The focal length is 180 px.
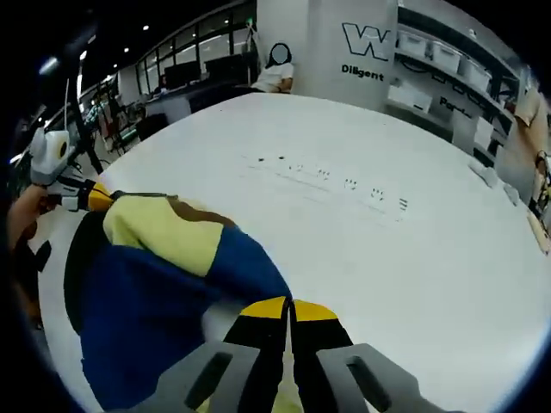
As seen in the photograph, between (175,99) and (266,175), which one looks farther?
(175,99)

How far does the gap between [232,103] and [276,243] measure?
2.263 feet

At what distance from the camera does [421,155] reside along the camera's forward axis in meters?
0.34

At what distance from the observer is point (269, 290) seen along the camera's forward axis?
11.9 centimetres

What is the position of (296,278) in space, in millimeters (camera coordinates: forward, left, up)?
(155, -10, -56)

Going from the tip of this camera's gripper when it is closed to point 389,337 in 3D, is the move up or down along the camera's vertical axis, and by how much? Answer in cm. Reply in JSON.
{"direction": "down", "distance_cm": 5.0}

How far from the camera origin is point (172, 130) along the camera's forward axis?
45.0 cm

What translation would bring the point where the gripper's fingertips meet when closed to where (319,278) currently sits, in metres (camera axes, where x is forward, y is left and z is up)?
(0.027, -0.020, -0.001)

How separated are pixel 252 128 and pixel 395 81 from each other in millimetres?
1845

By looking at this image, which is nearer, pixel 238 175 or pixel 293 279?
pixel 293 279

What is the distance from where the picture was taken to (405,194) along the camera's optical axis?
23.6cm

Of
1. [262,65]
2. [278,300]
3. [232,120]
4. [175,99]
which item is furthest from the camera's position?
[262,65]

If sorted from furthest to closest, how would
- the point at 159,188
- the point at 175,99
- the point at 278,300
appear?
the point at 175,99 > the point at 159,188 > the point at 278,300

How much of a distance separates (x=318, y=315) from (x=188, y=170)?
11.59 inches

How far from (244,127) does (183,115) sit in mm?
1798

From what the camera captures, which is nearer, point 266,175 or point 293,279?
point 293,279

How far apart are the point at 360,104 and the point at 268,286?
2434 mm

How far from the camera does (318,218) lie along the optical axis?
203 millimetres

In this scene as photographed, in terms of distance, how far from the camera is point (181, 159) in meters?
0.30

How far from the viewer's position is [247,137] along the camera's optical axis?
0.36 m

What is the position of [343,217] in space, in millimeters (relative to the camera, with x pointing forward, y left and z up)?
(204, -67, -2)

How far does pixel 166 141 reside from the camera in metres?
0.39

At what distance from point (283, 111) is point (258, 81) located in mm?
1592

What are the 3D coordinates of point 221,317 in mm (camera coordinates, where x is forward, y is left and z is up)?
(126, 52, -83)

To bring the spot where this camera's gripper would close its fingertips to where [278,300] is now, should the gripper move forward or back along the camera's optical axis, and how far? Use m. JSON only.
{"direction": "back", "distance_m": 0.027}

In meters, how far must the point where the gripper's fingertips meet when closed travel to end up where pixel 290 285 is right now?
0.03

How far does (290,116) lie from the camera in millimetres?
457
